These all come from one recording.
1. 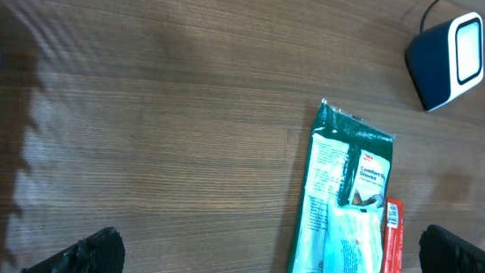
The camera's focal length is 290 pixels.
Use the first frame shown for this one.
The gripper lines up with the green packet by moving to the right.
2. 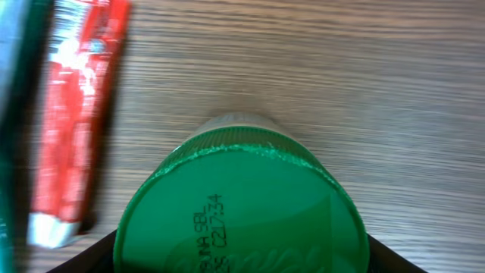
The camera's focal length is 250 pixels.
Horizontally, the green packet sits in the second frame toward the left.
